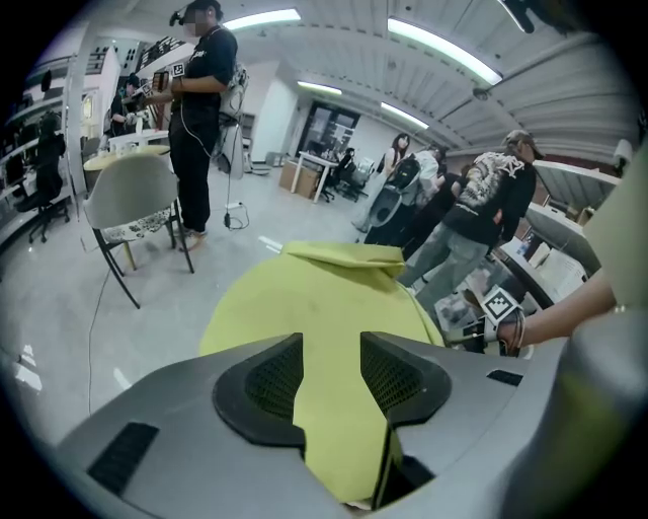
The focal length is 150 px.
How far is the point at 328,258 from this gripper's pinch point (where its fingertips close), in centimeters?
27.5

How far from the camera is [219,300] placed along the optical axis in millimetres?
813

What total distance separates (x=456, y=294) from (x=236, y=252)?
2.017m

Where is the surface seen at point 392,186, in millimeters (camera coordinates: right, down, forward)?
(666, -752, 1461)

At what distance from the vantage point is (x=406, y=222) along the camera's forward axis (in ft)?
5.470

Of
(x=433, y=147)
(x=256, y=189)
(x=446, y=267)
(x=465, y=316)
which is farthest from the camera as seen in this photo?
(x=256, y=189)

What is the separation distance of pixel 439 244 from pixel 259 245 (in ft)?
4.719

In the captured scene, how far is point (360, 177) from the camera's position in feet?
12.549

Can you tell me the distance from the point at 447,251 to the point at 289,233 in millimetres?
1475

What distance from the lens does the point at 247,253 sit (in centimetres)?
119.4

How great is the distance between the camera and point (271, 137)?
3636 mm

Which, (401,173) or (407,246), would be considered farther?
(407,246)

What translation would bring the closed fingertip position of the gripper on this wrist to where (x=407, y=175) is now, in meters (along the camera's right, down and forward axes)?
(0.787, -0.881, 1.238)

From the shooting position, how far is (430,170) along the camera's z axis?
48.04 inches

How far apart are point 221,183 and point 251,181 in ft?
1.999

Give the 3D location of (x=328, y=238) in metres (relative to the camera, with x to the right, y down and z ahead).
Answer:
(-0.004, -0.235, 1.903)

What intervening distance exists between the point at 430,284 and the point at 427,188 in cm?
100.9

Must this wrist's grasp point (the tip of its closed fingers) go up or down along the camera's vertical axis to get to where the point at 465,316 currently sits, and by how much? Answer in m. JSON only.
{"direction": "down", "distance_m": 0.463}

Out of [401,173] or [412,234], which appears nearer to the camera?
[401,173]

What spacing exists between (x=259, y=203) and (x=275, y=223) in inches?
21.65

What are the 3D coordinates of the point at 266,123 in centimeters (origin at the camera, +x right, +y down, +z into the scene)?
(-164.9, -357.1, 313.1)

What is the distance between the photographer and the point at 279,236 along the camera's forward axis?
154.6 centimetres

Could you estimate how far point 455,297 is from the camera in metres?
1.207

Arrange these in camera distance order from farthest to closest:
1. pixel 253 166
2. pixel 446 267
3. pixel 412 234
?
pixel 253 166
pixel 412 234
pixel 446 267

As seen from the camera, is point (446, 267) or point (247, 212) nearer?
point (446, 267)

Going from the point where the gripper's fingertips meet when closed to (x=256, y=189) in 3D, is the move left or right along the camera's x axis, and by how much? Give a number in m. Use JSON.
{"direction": "left", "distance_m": 1.218}

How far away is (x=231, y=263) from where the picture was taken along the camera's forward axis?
1.058 meters
